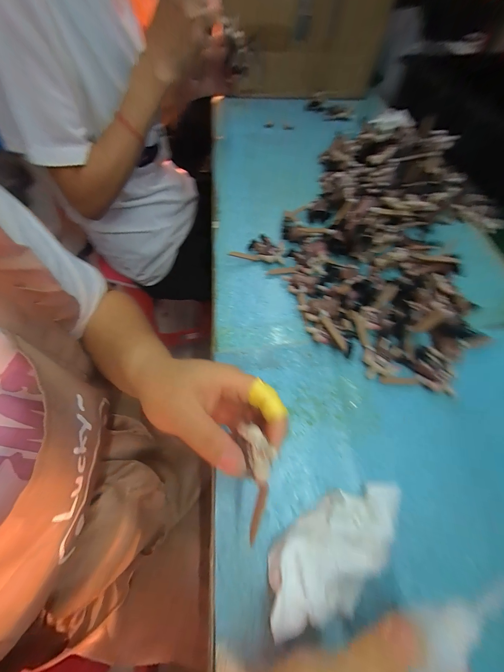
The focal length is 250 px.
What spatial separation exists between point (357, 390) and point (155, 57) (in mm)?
506

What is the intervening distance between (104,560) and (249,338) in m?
0.293

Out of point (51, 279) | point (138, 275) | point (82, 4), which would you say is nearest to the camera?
point (51, 279)

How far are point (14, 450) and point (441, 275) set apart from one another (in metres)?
0.476

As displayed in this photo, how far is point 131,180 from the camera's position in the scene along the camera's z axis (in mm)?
472

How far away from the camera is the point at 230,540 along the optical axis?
0.214 meters

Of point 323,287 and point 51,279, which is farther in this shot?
point 323,287

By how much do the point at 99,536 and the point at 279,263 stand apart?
396 millimetres

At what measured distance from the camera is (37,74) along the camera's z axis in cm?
29.7

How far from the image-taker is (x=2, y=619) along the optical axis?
0.162m

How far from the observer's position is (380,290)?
0.330 metres

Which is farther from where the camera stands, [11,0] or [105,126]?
[105,126]

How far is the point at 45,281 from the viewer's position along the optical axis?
19.0 cm

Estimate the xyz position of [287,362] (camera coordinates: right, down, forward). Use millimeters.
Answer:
(41, 31, 293)

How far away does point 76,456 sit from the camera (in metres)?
0.184

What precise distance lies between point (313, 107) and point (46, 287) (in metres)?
0.711

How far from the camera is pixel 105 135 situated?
36.3cm

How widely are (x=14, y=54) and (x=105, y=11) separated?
0.173 meters

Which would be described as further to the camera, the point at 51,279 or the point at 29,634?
the point at 29,634

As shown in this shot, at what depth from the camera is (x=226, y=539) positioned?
0.214 meters

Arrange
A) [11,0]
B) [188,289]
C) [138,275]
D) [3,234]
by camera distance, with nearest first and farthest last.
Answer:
[3,234] < [11,0] < [138,275] < [188,289]

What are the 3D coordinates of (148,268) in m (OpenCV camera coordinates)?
(-0.231, -0.150, 0.560)

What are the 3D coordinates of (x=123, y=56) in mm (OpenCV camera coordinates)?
(-199, -434, 389)
